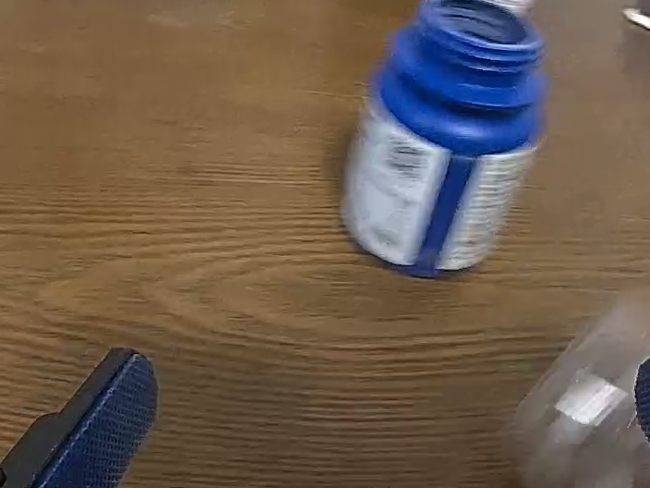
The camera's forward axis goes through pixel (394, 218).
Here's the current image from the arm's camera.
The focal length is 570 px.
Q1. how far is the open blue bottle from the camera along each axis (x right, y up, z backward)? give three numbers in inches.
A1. (0.7, 0.6, -7.3)

